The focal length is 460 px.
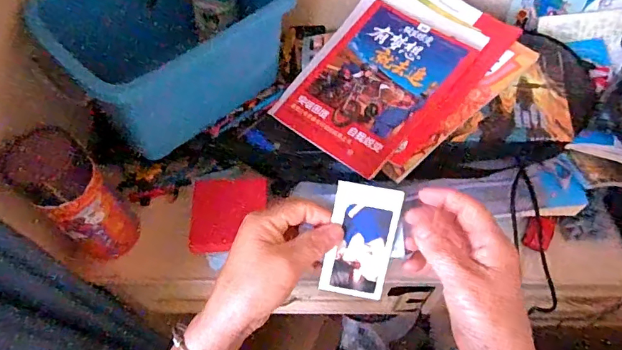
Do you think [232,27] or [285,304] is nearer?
[232,27]

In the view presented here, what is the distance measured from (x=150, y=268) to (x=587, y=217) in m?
0.58

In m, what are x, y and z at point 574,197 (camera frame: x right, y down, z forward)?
(0.332, 0.029, 0.579)

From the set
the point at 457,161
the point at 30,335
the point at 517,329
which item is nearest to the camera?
the point at 517,329

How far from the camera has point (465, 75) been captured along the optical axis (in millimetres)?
583

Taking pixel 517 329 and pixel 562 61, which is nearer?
pixel 517 329

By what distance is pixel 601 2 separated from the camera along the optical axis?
66.8 centimetres

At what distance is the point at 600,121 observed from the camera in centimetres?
56.3

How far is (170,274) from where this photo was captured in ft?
2.10

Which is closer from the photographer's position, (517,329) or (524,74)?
(517,329)

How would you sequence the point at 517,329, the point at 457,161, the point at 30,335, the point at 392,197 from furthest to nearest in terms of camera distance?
1. the point at 457,161
2. the point at 30,335
3. the point at 392,197
4. the point at 517,329

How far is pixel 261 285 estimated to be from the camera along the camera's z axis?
0.33m

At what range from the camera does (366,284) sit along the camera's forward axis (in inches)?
14.69

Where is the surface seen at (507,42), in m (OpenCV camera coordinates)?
(0.259, -0.175, 0.606)

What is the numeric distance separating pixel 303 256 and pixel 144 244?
1.195 feet

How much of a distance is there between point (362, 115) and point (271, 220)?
11.03 inches

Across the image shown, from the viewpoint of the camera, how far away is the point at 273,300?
335 millimetres

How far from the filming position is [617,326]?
71.3 centimetres

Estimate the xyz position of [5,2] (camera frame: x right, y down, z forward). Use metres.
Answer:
(-0.314, -0.178, 0.472)

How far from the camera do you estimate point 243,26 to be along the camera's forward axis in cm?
59.3

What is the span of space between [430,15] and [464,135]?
0.19m

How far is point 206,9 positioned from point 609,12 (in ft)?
1.90

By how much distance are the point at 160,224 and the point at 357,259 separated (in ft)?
1.20
